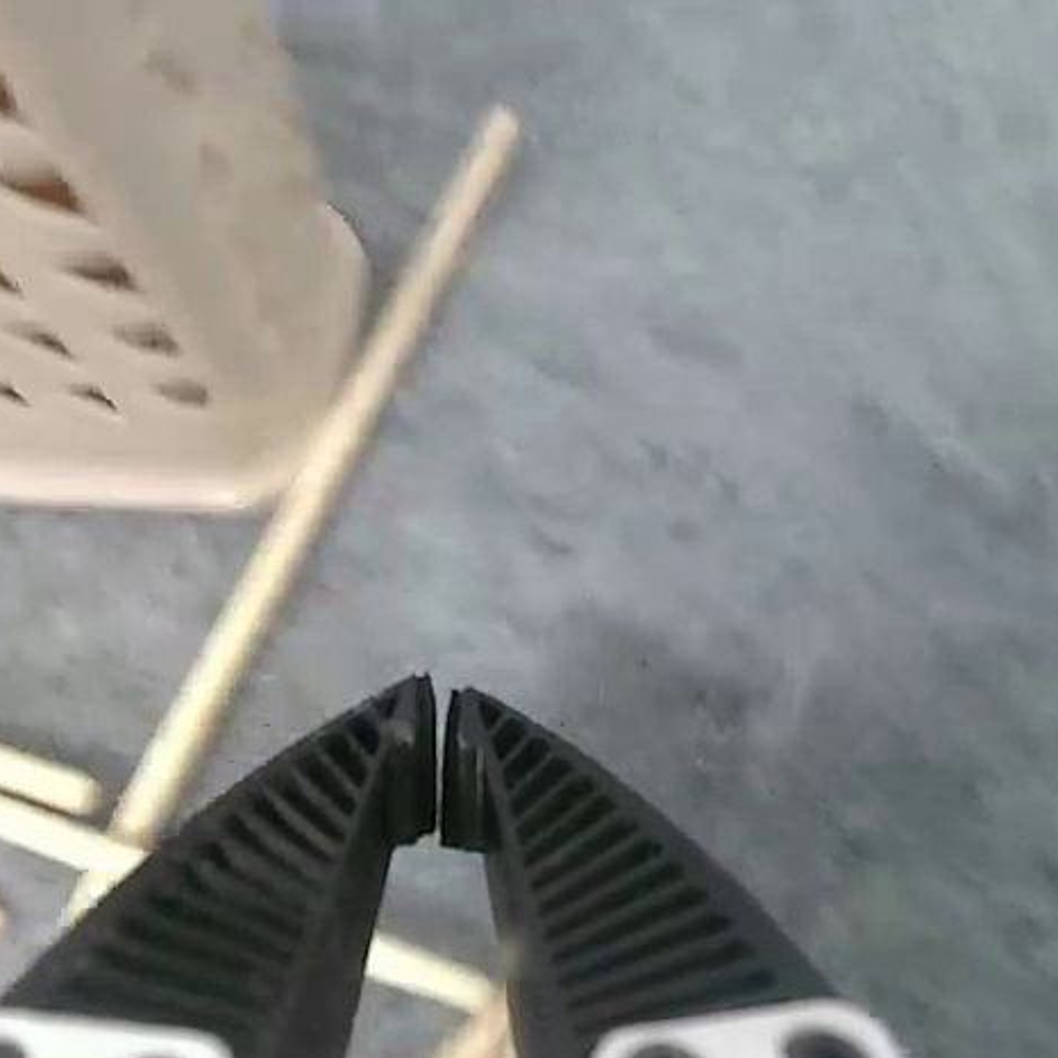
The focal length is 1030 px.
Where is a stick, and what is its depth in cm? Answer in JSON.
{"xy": [178, 748], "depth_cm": 17.8}
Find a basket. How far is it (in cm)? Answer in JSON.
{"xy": [62, 271], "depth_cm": 14.0}
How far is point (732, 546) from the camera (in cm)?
17.8
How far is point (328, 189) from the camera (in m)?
0.224
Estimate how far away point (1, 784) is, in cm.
18.0
